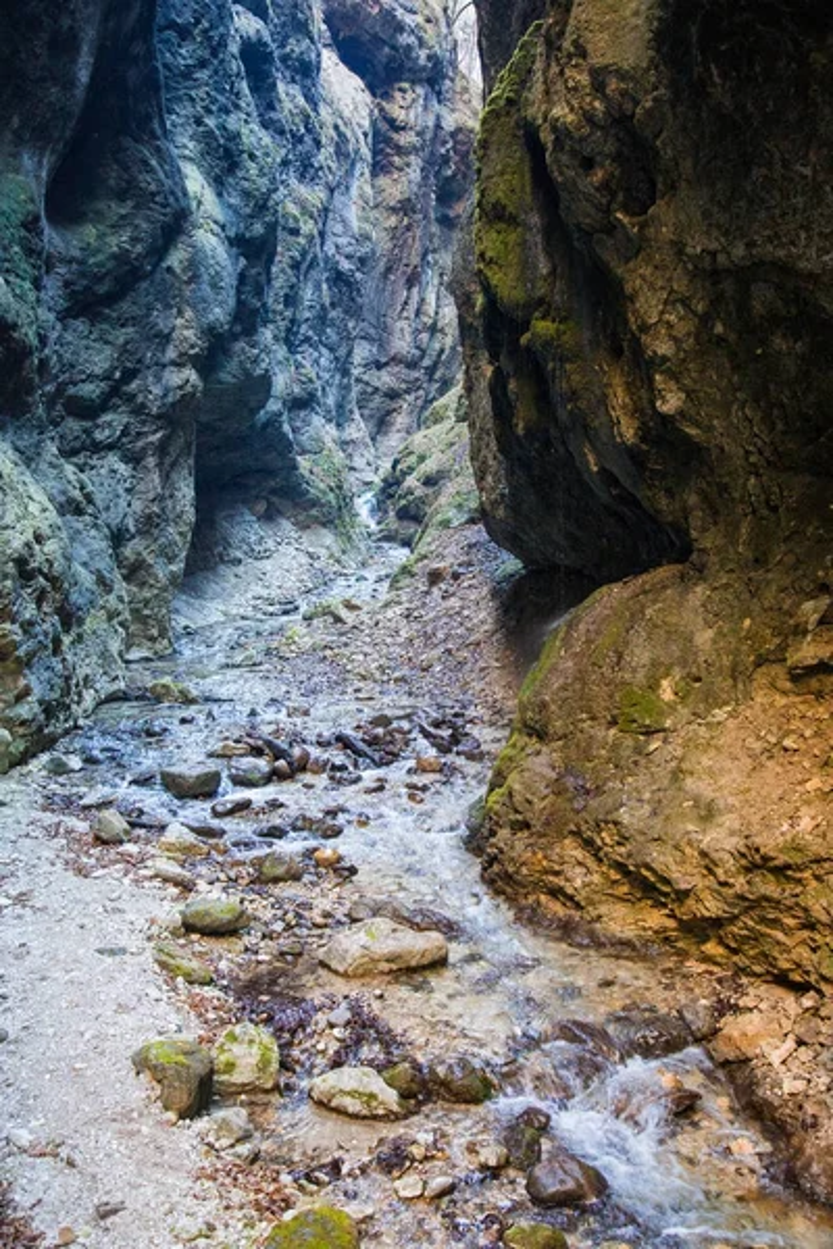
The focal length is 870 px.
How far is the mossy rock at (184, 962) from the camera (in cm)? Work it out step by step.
Edge pixels: (154, 951), (212, 982)
Real size ≈ 43.3 cm
Size in the image = √((212 − 154)² + (982 − 951)²) = 66 px
Distance from the camera = focal length × real size / size in the image = 870 × 43.3 / 66 = 570.8 cm
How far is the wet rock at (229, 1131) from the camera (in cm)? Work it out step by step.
Edge pixels: (205, 1129), (254, 1129)
Real size ≈ 23.5 cm
Size in the image = 254 − 205 = 49 px
Distance from the camera = focal length × real size / size in the image = 870 × 23.5 / 49 = 417.2 cm
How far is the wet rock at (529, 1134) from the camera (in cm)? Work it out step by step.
Edge pixels: (533, 1106), (515, 1168)
Real size ≈ 32.3 cm
Size in the image = √((533 − 515)² + (1168 − 1106)²) = 65 px
Distance from the camera = focal length × real size / size in the image = 870 × 32.3 / 65 = 432.3 cm
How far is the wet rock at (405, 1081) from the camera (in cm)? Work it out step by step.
Edge pixels: (383, 1080), (427, 1080)
Real size ≈ 23.6 cm
Size in the image = 427 − 383 = 44 px
Distance from the camera = focal length × real size / size in the image = 870 × 23.6 / 44 = 466.6 cm
